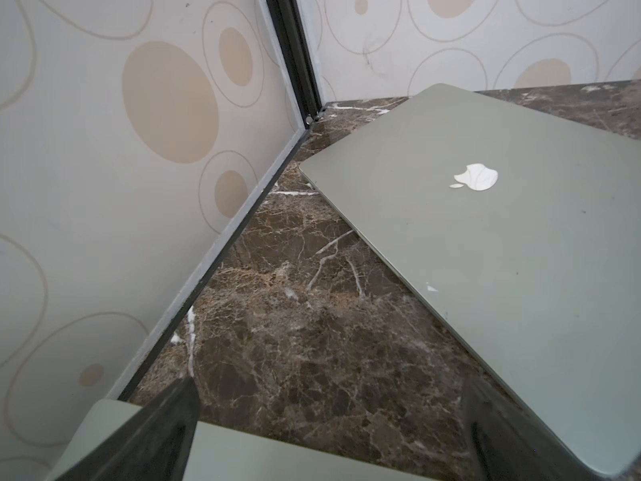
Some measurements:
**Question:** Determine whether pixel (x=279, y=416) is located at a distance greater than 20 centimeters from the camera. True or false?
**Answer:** false

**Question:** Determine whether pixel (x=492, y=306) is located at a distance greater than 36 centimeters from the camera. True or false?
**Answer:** false

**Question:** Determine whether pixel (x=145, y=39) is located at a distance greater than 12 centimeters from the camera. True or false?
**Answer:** true

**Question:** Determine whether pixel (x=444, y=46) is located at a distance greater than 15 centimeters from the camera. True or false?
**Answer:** true

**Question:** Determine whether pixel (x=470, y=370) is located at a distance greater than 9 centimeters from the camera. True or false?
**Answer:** true

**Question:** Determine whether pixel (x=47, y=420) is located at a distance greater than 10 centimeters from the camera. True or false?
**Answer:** true

